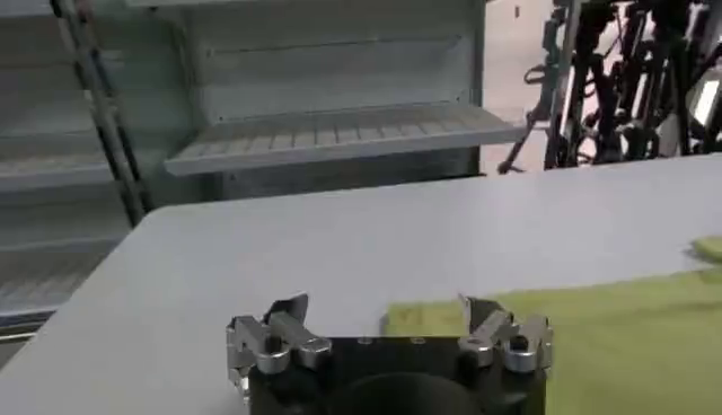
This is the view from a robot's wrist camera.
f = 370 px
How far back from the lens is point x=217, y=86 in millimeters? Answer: About 1155 mm from the camera.
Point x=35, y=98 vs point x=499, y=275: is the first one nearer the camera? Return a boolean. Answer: false
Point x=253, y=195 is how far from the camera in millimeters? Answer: About 1284 mm from the camera.
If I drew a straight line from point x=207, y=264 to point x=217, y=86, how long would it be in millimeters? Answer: Straight line: 960 mm.
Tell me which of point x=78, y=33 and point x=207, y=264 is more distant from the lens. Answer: My answer is point x=78, y=33.
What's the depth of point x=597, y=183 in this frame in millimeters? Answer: 474 mm.
